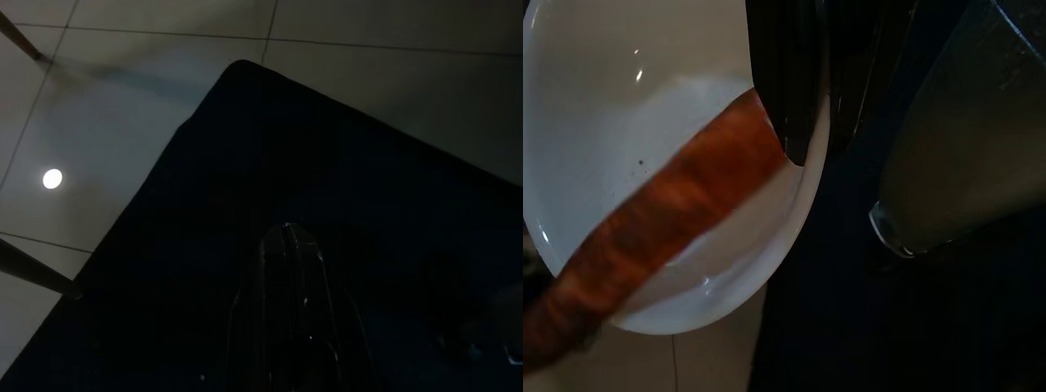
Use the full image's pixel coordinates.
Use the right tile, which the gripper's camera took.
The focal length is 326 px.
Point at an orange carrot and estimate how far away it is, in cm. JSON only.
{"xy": [677, 212], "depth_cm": 12.0}
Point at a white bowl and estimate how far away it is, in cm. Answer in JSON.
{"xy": [645, 105], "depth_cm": 16.3}
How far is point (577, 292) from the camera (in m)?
0.120
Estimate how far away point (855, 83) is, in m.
0.066
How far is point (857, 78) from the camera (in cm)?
6.6
